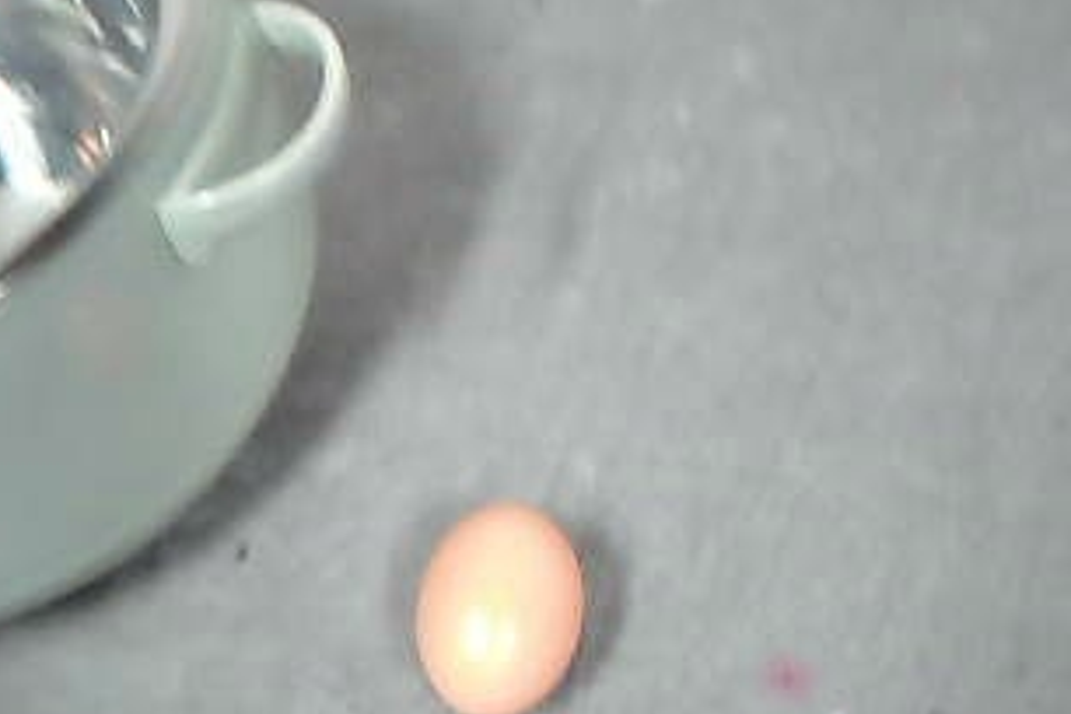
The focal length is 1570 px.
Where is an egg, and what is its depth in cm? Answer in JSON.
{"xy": [505, 586], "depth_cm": 40.2}
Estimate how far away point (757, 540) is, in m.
0.43
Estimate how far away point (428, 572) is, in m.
0.45
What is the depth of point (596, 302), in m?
0.48
